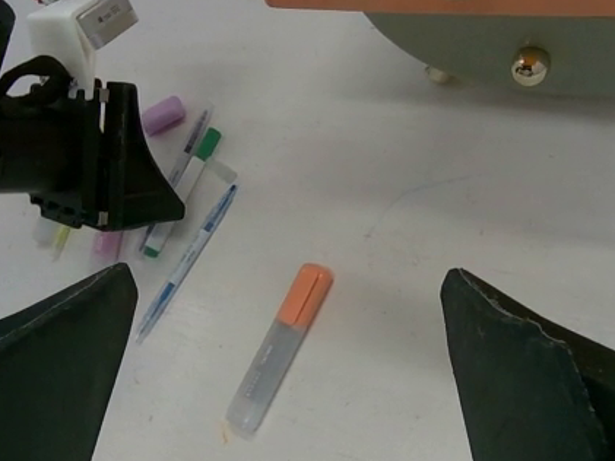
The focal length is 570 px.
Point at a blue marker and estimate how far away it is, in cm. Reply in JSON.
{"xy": [218, 212], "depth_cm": 46.3}
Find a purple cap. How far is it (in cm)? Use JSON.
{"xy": [167, 114], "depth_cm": 51.9}
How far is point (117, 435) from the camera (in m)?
0.42
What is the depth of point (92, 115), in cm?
36.1
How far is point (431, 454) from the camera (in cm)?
32.9
